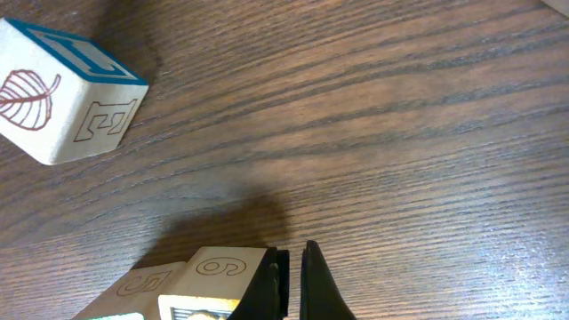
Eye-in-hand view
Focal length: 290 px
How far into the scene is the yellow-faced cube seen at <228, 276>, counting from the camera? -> 9.7cm.
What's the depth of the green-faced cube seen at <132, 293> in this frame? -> 10.4cm.
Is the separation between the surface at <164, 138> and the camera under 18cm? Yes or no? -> Yes.
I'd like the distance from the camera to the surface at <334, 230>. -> 10.8cm.
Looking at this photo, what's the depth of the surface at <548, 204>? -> 9.4cm.
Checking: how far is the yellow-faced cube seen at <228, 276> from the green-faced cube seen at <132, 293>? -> 3.8cm.
